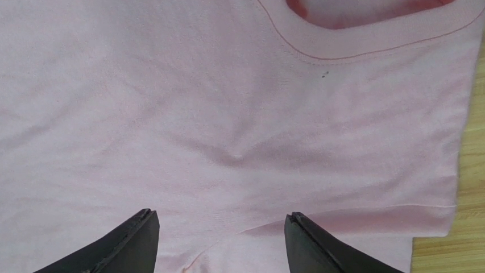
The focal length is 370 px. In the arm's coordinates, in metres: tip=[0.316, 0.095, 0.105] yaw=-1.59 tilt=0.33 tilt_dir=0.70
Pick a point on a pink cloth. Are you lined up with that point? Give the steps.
Pink cloth: at (85, 95)
Spot straight below the gripper: (254, 113)
Gap right in the picture ≈ -0.111 m
Gap up in the picture ≈ 0.003 m
Picture right, in the arm's axes = (cos(yaw), sin(yaw)) = (cos(-1.59), sin(-1.59)) = (-0.019, -1.000)
Picture up, in the arm's axes = (-sin(yaw), cos(yaw)) = (1.000, -0.019)
Move = gap right × picture right + gap up × picture up = -0.111 × (-0.019, -1.000) + 0.003 × (1.000, -0.019) = (0.005, 0.111) m
New position = tip + move = (0.316, 0.095) + (0.005, 0.111) = (0.321, 0.206) m
Length of the move = √(0.005² + 0.111²) = 0.111 m
Lined up (within 0.02 m)? 0.111 ≥ 0.02, so no
